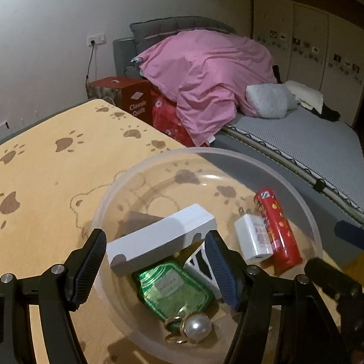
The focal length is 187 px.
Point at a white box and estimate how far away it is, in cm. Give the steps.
Position in the image: (163, 236)
Edges: (153, 223), (169, 256)
Span in pixels = sqrt((169 - 153)^2 + (256 - 223)^2) = 37 px
Real span: about 3.0 cm
Distance from the camera = focal length * real span / span in pixels = 187 * 3.0 / 37 = 15.2 cm
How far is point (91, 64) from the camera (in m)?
1.333
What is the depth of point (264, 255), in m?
0.139
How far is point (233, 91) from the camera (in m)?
0.914
